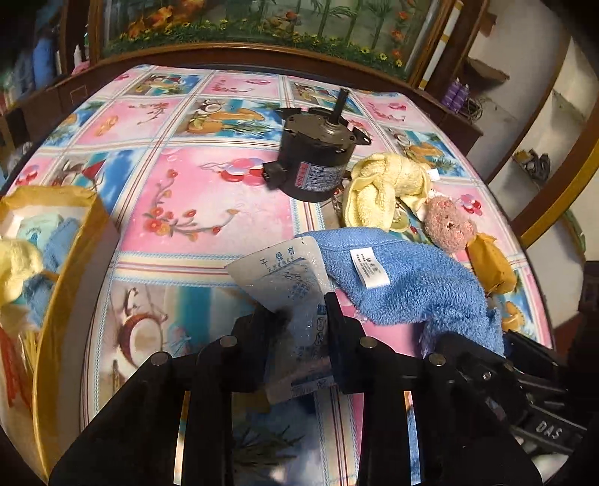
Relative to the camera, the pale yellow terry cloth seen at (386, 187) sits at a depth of 17.8cm.
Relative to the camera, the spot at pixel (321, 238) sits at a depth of 14.5cm.
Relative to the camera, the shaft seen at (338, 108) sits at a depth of 14.7cm.
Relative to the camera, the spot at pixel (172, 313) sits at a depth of 11.4cm.
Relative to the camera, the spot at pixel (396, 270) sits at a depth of 13.6cm.
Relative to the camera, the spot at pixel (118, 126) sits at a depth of 20.1cm.
